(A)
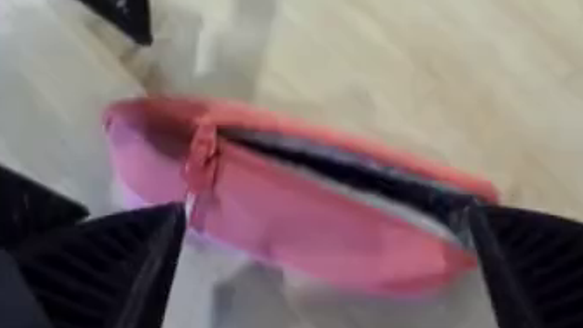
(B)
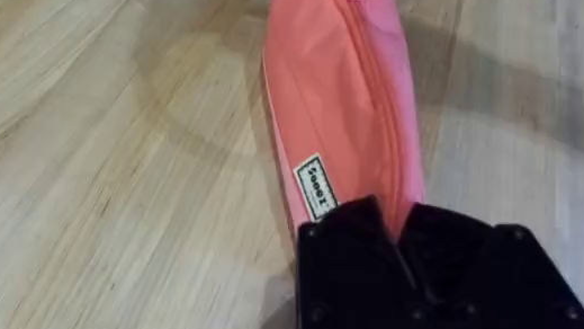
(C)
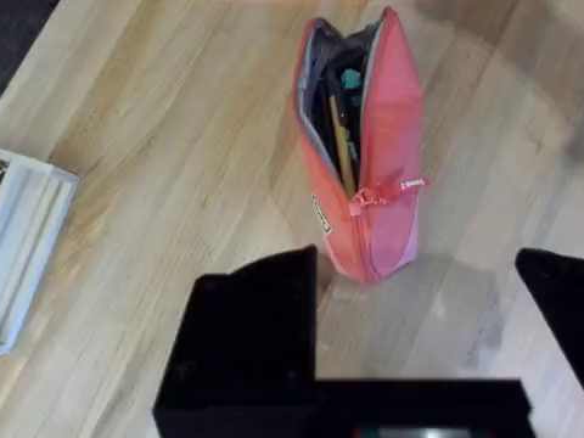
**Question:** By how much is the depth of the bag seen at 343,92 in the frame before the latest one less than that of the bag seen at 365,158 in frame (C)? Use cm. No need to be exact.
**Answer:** 14

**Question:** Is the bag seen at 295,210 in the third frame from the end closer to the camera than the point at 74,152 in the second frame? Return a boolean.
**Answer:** false

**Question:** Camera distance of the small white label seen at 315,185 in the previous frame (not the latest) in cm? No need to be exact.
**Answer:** 21

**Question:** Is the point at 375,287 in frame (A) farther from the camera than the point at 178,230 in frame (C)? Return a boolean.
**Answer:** false

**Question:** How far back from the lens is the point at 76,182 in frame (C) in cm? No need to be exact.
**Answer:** 46

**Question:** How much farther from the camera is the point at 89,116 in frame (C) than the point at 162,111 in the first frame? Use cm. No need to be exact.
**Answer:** 14

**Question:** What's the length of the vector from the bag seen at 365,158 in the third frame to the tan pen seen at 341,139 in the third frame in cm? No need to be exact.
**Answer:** 6

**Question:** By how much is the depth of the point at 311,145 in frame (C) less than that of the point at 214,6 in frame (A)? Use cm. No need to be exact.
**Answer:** 11

